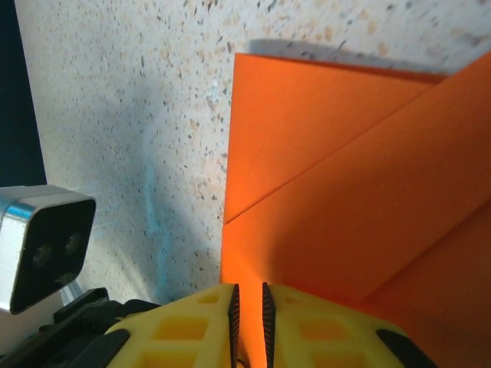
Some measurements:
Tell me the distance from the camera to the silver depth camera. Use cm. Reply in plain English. Depth: 11.4 cm.
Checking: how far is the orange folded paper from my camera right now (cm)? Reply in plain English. It's 7.3 cm away.
